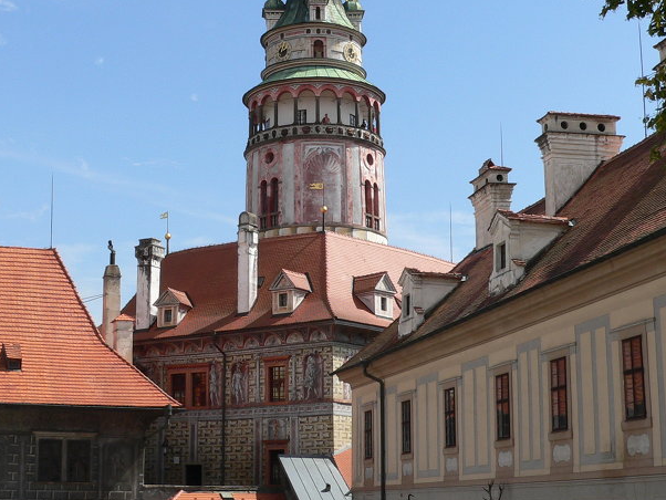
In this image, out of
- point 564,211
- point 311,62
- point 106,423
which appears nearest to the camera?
point 564,211

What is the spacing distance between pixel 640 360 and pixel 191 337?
29.6 m

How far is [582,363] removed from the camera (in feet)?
74.4

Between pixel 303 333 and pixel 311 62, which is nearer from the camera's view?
pixel 303 333

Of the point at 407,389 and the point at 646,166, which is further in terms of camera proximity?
the point at 407,389

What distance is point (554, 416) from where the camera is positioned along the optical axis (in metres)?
23.9

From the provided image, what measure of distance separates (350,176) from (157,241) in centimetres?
1246

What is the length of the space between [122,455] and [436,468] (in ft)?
33.2

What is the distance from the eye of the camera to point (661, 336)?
20094mm

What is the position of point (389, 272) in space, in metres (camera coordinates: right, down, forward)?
(2.40, 0.96, 51.84)

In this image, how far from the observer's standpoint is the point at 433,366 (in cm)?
3058

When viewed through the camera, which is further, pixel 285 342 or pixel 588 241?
pixel 285 342

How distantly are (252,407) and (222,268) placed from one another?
26.0 ft

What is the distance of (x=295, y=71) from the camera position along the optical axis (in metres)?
62.0

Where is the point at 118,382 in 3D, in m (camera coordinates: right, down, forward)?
(-6.31, 3.90, 35.72)

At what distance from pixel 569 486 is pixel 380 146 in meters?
40.7

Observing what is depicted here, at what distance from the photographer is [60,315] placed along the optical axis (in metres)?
37.6

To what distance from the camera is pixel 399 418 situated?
108ft

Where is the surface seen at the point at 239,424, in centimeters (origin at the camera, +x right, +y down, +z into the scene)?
(-356, 662, 4637)

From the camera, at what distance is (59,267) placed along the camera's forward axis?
3938 cm

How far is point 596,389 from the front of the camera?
2217 centimetres

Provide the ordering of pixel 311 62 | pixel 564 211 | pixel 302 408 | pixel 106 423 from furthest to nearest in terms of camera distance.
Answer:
pixel 311 62 → pixel 302 408 → pixel 106 423 → pixel 564 211

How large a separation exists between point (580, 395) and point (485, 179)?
12254mm
